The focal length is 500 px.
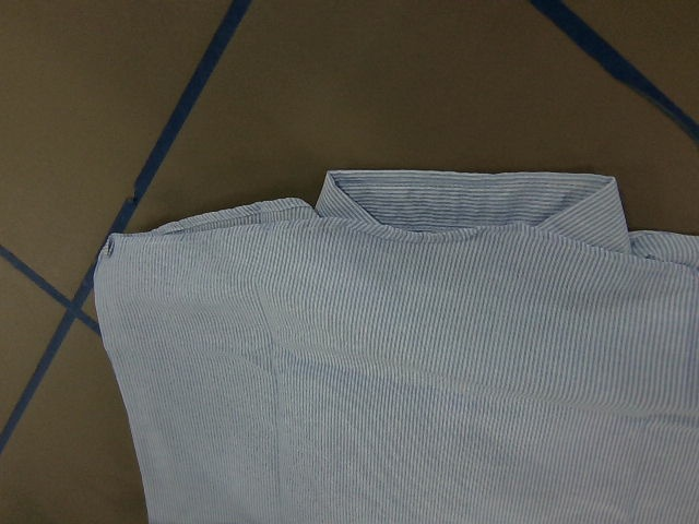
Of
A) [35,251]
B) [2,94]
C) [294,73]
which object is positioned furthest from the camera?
[35,251]

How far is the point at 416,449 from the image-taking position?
0.346 metres

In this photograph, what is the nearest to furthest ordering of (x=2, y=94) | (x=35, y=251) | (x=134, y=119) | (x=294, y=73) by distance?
(x=294, y=73) → (x=134, y=119) → (x=2, y=94) → (x=35, y=251)

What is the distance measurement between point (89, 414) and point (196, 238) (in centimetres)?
24.3

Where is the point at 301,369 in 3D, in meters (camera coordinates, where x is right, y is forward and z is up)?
(-0.034, 0.351, -0.076)

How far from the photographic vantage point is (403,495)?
364mm

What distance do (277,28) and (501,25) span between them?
0.412ft

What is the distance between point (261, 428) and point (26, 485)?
13.32 inches

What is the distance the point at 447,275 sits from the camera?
0.974ft

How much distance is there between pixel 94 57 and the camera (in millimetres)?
331

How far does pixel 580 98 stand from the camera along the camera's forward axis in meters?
0.266

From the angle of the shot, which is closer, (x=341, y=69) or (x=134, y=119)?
(x=341, y=69)

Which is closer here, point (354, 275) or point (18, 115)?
point (354, 275)

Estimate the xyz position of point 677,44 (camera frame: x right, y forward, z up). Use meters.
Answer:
(0.161, 0.247, 0.107)

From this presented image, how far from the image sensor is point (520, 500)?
33.7 cm

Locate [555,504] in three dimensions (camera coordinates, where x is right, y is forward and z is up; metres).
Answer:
(0.134, 0.331, -0.161)

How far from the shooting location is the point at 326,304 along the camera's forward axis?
0.316m

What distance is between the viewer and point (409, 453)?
34.9 cm

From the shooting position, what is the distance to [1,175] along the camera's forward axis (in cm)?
39.0

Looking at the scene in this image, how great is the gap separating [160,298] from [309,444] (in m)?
0.152

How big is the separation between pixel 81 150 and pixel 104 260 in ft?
0.264

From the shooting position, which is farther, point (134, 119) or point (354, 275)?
point (134, 119)

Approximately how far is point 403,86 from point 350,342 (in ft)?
0.520
